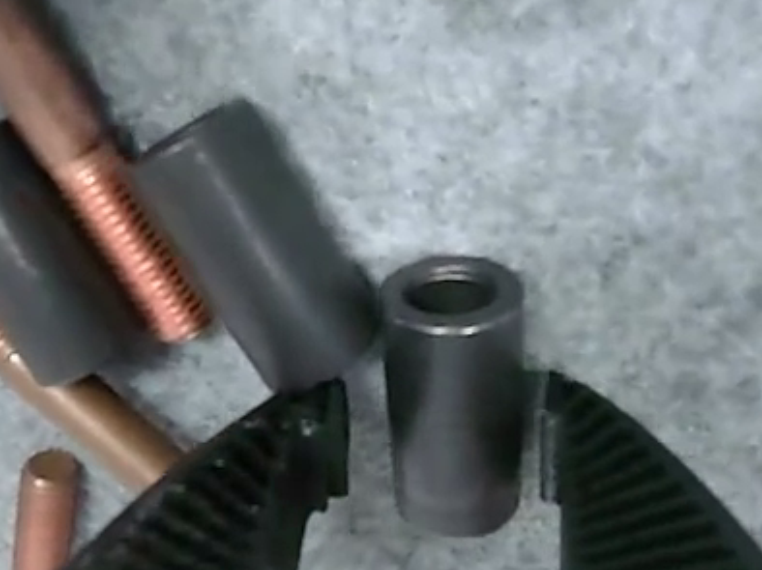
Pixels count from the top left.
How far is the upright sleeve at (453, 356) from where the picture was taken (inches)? About 4 in
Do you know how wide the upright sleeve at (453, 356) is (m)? About 0.02 m
